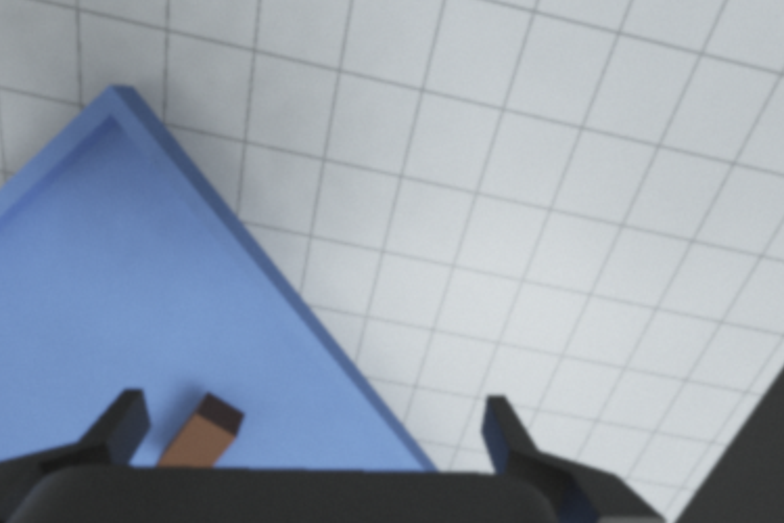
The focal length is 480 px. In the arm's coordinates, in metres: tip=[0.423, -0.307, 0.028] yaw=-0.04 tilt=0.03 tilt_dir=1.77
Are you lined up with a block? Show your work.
Block: at (203, 434)
Where the gripper would land: (333, 281)
Gap right in the picture ≈ -0.065 m
Gap up in the picture ≈ -0.074 m
Picture right, in the arm's axes = (cos(yaw), sin(yaw)) = (cos(-0.04), sin(-0.04)) = (0.999, -0.040)
Picture up, in the arm's axes = (-sin(yaw), cos(yaw)) = (0.040, 0.999)
Move = gap right × picture right + gap up × picture up = -0.065 × (0.999, -0.040) + (-0.074) × (0.040, 0.999) = (-0.068, -0.071) m
New position = tip + move = (0.423, -0.307) + (-0.068, -0.071) = (0.355, -0.378) m
Distance to move = √((-0.068)² + (-0.071)²) = 0.098 m
Lined up (within 0.02 m)? 0.098 ≥ 0.02, so no
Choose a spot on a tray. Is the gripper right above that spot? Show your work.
Tray: at (103, 321)
Where the gripper would land: (333, 281)
Gap right in the picture ≈ -0.115 m
Gap up in the picture ≈ -0.022 m
Picture right, in the arm's axes = (cos(yaw), sin(yaw)) = (cos(-0.04), sin(-0.04)) = (0.999, -0.040)
Picture up, in the arm's axes = (-sin(yaw), cos(yaw)) = (0.040, 0.999)
Move = gap right × picture right + gap up × picture up = -0.115 × (0.999, -0.040) + (-0.022) × (0.040, 0.999) = (-0.116, -0.017) m
New position = tip + move = (0.423, -0.307) + (-0.116, -0.017) = (0.307, -0.324) m
Distance to move = √((-0.116)² + (-0.017)²) = 0.117 m
Lined up (within 0.02 m)? 0.117 ≥ 0.02, so no
